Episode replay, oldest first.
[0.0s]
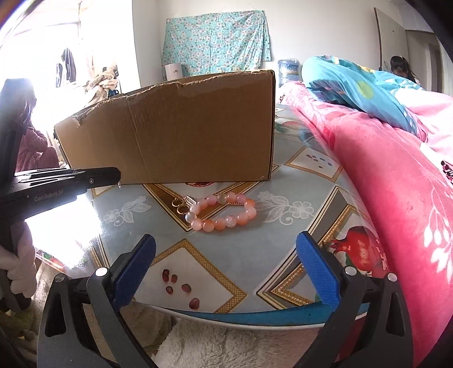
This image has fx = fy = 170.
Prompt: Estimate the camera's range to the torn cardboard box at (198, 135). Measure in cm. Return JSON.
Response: {"value_cm": 16.0}

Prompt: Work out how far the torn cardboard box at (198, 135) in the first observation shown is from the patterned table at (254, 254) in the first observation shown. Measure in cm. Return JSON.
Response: {"value_cm": 11.6}

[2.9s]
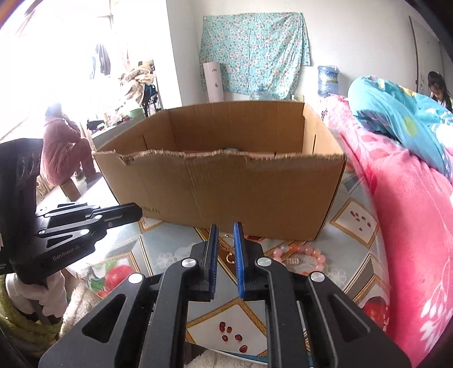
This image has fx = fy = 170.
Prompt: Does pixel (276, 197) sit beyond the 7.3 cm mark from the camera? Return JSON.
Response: {"value": true}

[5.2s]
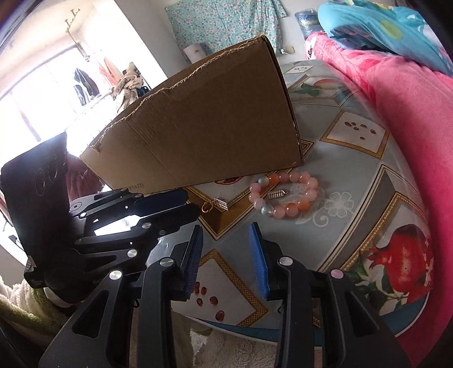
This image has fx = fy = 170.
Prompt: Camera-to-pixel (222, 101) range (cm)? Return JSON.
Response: {"value_cm": 11.5}

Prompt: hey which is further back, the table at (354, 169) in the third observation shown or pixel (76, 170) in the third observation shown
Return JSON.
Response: {"value": "pixel (76, 170) in the third observation shown"}

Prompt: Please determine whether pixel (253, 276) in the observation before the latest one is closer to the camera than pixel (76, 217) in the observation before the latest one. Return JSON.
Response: {"value": true}

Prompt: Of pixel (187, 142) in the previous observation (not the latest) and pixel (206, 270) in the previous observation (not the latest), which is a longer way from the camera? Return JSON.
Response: {"value": "pixel (187, 142) in the previous observation (not the latest)"}

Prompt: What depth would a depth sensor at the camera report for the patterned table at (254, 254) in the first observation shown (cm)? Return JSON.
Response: {"value_cm": 12.0}

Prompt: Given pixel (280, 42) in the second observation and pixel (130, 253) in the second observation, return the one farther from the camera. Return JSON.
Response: {"value": "pixel (280, 42) in the second observation"}

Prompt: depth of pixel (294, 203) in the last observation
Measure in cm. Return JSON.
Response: {"value_cm": 12.4}

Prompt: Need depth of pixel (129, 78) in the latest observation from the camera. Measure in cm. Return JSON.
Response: {"value_cm": 162.1}

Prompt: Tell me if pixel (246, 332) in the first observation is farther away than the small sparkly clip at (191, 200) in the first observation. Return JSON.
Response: {"value": false}

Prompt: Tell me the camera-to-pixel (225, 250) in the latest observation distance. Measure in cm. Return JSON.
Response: {"value_cm": 13.2}

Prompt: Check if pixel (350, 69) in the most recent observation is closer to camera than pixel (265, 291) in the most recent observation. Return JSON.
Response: {"value": false}

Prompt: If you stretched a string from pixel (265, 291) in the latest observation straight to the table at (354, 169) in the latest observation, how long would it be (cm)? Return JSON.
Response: {"value_cm": 11.8}

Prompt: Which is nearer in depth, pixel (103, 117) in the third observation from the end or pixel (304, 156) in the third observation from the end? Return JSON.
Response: {"value": "pixel (103, 117) in the third observation from the end"}

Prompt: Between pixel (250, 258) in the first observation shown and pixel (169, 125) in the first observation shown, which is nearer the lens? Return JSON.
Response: {"value": "pixel (250, 258) in the first observation shown"}

